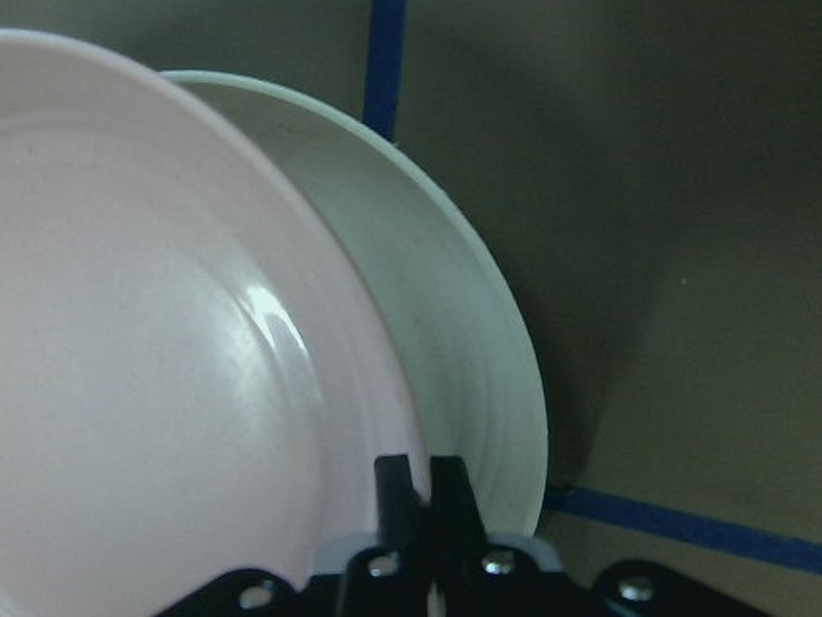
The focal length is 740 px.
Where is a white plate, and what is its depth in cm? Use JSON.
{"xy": [455, 323], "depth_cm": 20.8}
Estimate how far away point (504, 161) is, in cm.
20.5
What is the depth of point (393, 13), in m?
0.205
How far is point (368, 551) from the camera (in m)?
0.117
